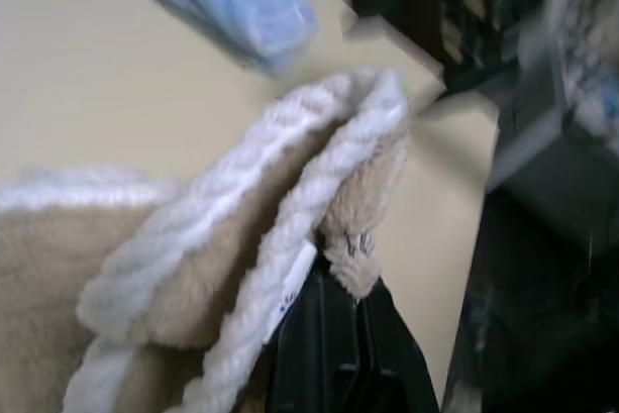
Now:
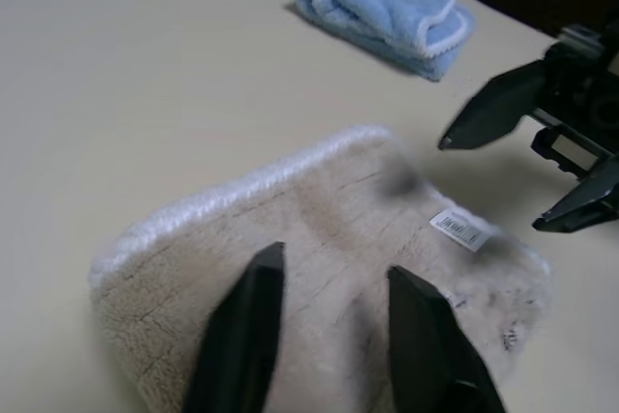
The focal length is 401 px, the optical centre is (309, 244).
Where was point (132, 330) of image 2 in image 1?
out of view
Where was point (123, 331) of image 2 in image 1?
out of view
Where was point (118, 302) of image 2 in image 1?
out of view
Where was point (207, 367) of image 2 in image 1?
on the gripper
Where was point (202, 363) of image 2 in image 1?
on the gripper
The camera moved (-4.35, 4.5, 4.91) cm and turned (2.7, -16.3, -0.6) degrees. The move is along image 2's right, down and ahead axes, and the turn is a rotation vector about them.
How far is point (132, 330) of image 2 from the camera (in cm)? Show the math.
Match in image 1: out of view, so can't triangulate
Depth by eye ≈ 13.9 cm
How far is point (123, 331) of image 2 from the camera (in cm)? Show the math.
Match in image 1: out of view, so can't triangulate
Depth by eye ≈ 13.9 cm
